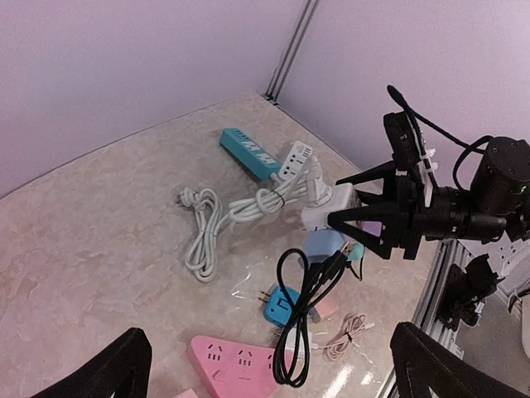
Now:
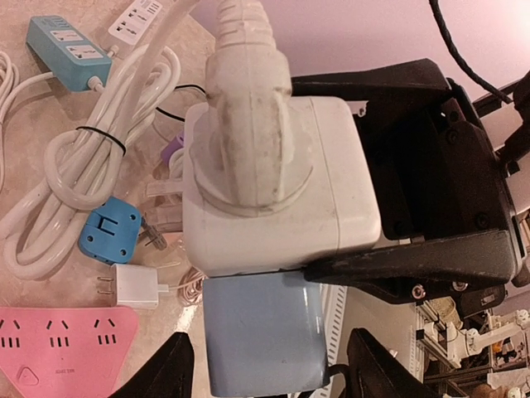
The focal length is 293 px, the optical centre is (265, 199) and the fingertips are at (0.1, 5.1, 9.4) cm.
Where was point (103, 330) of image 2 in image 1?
[272, 361]
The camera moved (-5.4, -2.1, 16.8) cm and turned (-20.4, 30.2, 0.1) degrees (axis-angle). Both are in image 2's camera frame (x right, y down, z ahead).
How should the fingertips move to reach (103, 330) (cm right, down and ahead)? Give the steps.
Same point in image 1: (272, 361)
Lens distortion: noticeable, but triangulation still works here
Without the rotation = (272, 361) rotated by (20.4, -30.2, -0.1) degrees = (112, 253)
Parallax in y = 253 - 330 = -77 px
Pixels from centre = 253 - 199 = 54 px
Depth = (focal length * move down - pixels from centre * move ahead) / parallax = (293 * (-2.1) - 54 * 16.8) / (-77) = (-615.3 - 907.2) / (-77) = -1522.5 / (-77) = 19.8 cm
Right of the camera ≈ -13.4 cm
Down from the camera ≈ 10.8 cm
From the fingertips = (right, down, depth) - fingertips = (-13.4, 10.8, 19.8) - (0.1, 5.1, 9.4) = (-13.5, 5.7, 10.4) cm
Between the fingers? no
